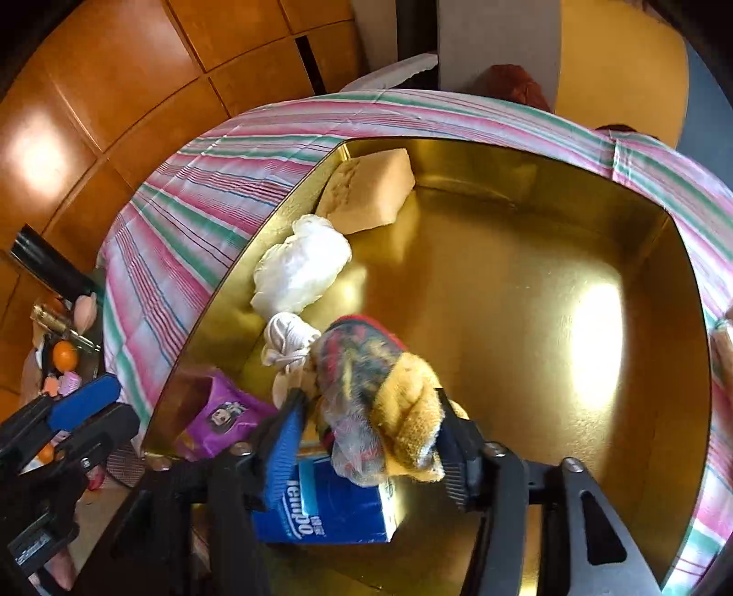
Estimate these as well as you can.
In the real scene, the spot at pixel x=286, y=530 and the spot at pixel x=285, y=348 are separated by 94 mm, point to point.
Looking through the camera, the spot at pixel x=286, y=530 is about 99 mm away.
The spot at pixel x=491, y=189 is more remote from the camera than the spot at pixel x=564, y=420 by 70 mm.
